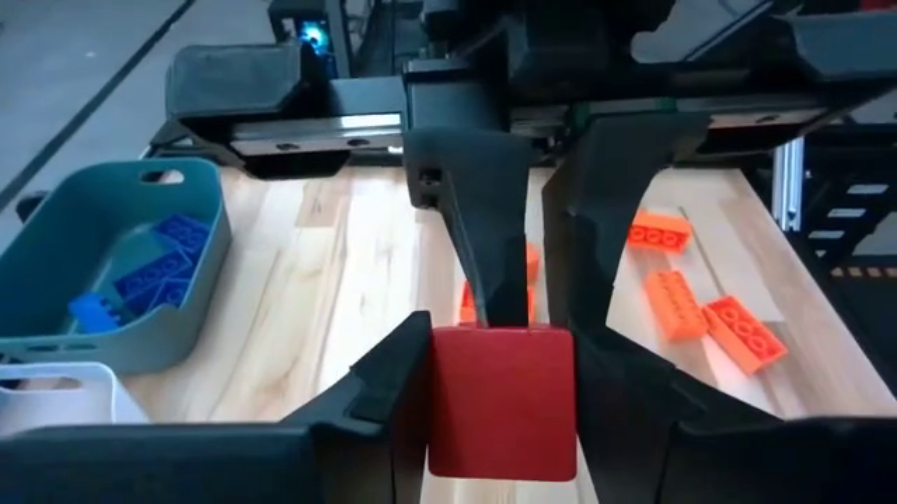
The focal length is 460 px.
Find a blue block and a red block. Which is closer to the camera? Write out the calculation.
Blue block: at (91, 310), depth ≈ 37.9 cm
Red block: at (502, 436), depth ≈ 8.9 cm
Depths: 8.9 < 37.9
Closer to the camera: red block
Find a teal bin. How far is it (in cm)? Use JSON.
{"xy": [86, 240], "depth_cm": 43.5}
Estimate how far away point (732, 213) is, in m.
0.509
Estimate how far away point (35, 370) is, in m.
0.300
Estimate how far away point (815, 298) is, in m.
0.430
